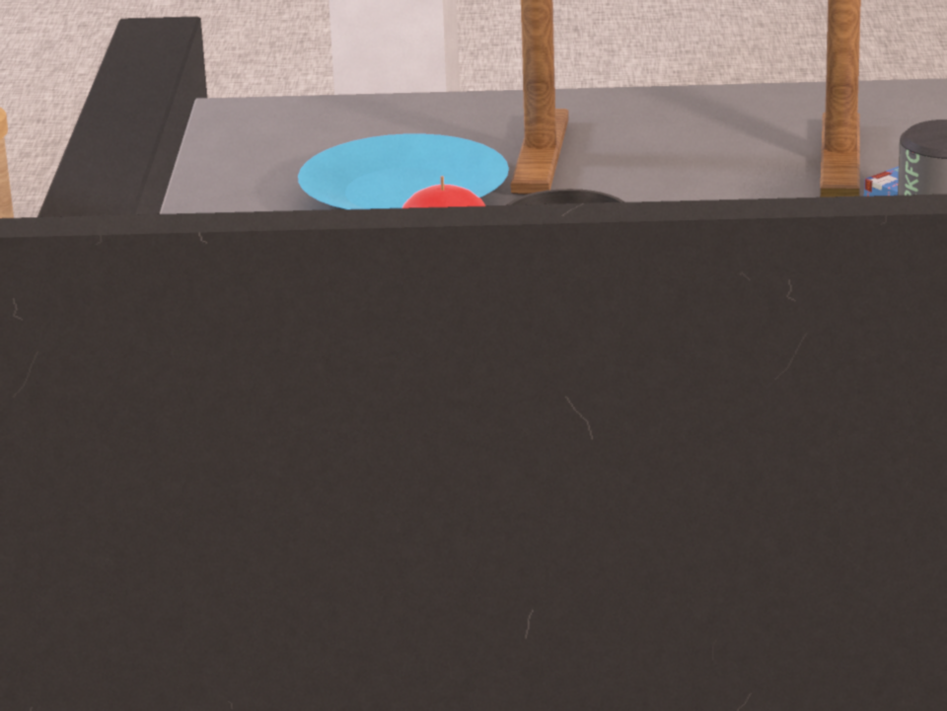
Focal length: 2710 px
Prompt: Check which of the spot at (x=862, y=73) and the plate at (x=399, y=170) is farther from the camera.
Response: The spot at (x=862, y=73).

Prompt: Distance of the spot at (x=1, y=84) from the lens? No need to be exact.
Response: Approx. 14 ft.

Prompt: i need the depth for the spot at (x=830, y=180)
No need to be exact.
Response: Approx. 7 ft.

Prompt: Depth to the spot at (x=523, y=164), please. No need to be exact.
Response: Approx. 7 ft.

